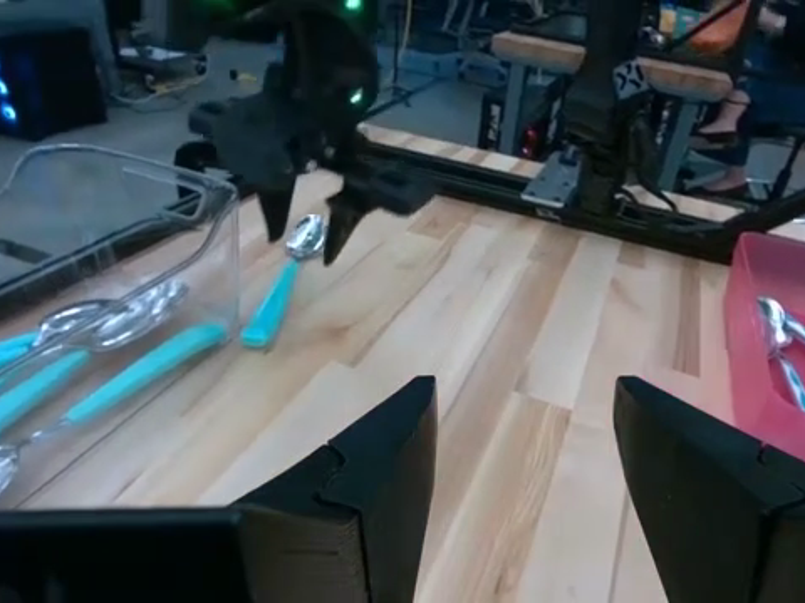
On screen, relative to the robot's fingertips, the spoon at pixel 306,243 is higher.
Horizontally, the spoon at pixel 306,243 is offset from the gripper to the left.
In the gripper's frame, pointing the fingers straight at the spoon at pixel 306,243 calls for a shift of 17.1 centimeters left and 6.2 centimeters down.
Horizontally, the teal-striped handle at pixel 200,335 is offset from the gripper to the left.
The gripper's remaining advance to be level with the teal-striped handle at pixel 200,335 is 25.0 centimeters.
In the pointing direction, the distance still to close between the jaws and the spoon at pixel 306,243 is 39.8 centimeters.
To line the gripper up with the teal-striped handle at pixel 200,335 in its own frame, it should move 20.4 centimeters left and 9.2 centimeters down.
